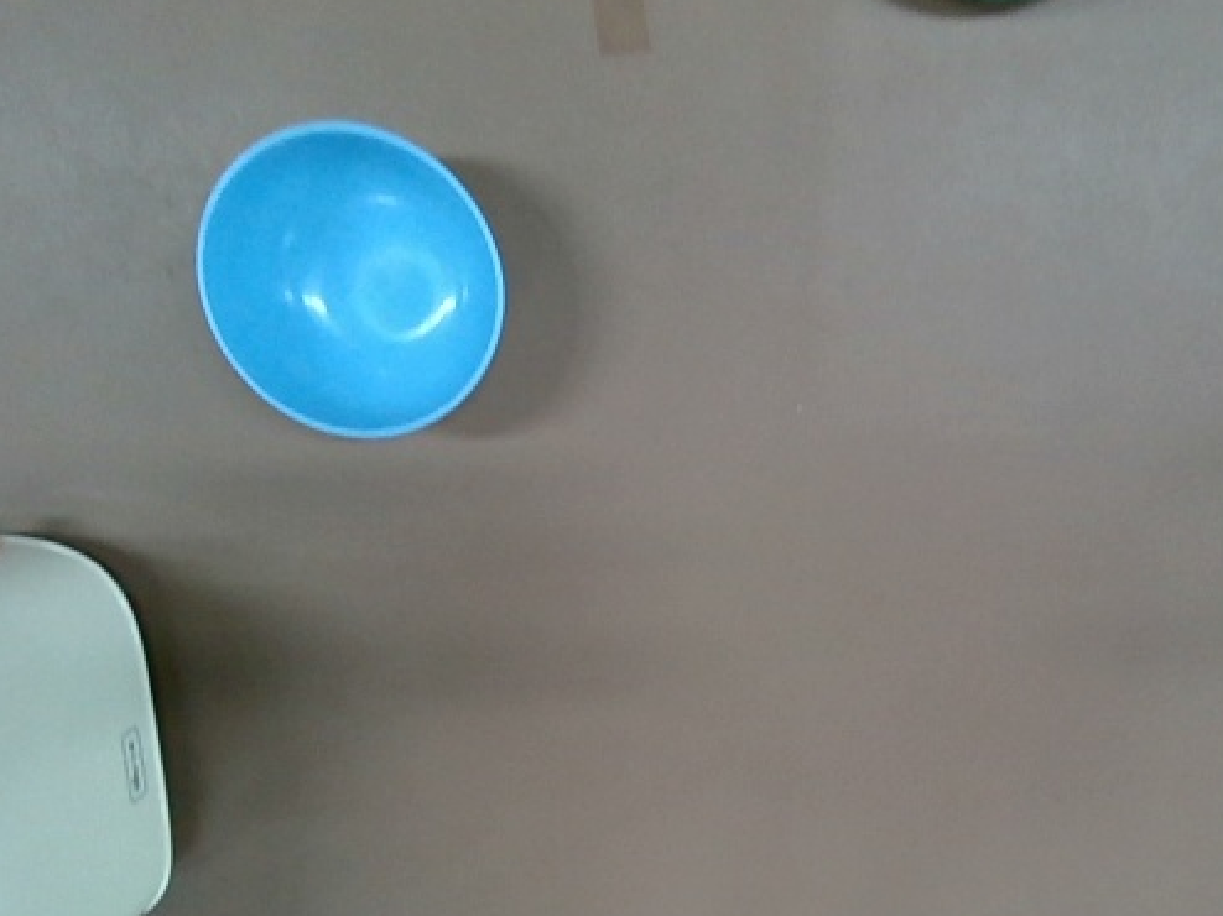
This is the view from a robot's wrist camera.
Operator: Quick check: width of the blue bowl @ <350, 261>?
Robot: around 0.134 m
